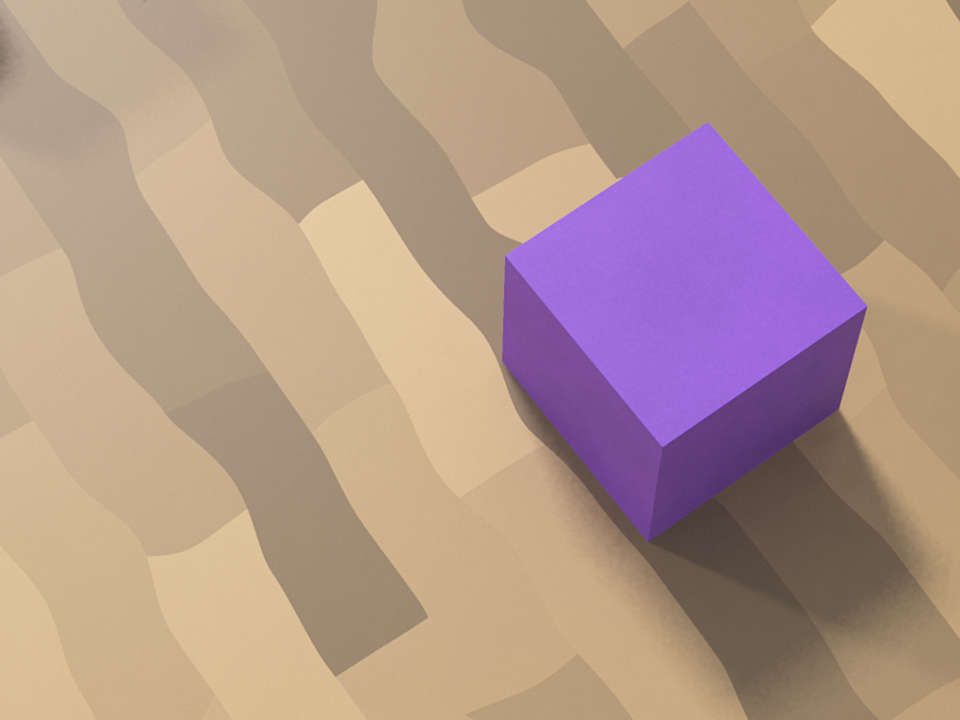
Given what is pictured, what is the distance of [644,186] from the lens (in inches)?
23.30

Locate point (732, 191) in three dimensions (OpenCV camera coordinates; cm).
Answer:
(4.8, -3.2, 59.1)

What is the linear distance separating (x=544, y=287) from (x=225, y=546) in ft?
0.28

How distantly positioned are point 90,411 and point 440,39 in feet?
0.36

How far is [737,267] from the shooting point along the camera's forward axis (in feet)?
1.92

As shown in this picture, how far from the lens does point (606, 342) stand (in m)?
0.58

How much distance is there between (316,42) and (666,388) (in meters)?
0.13

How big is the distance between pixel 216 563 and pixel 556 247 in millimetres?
93

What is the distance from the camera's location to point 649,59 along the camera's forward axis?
0.66m

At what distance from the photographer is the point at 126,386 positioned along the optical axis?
2.056 feet

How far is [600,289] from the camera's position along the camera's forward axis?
22.95 inches

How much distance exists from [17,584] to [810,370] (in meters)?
0.16

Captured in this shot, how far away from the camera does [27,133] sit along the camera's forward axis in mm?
650

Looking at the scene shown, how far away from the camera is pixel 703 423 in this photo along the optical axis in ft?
1.89

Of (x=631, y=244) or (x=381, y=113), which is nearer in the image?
(x=631, y=244)

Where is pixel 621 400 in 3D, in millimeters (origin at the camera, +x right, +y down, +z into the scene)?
(26, 7, 575)

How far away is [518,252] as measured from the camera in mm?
586

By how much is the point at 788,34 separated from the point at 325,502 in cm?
14.2

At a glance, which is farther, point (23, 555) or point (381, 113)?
point (381, 113)

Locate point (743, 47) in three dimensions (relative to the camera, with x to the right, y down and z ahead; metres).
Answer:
(0.055, -0.066, 0.659)
